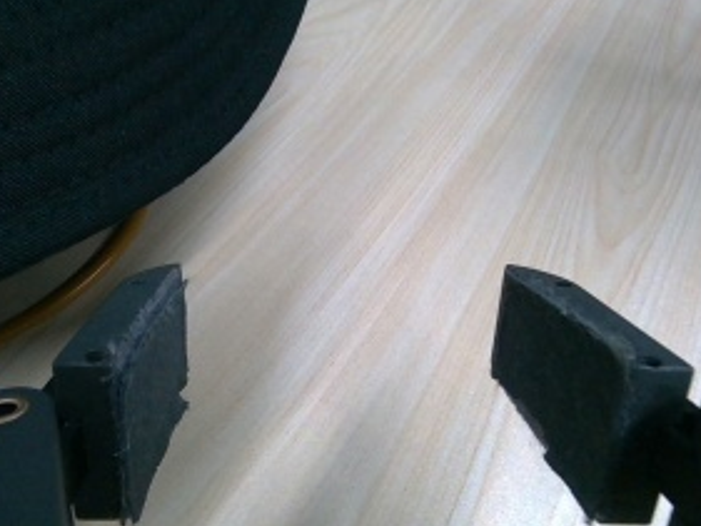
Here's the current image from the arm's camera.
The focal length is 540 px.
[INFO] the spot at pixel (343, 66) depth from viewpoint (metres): 0.290
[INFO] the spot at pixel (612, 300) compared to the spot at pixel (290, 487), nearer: spot at pixel (290, 487)
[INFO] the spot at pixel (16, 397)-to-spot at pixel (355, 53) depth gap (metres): 0.235
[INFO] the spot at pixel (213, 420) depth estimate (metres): 0.158
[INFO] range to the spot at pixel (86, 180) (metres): 0.110
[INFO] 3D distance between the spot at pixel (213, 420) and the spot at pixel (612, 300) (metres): 0.149
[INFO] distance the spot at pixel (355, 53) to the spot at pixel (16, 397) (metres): 0.273
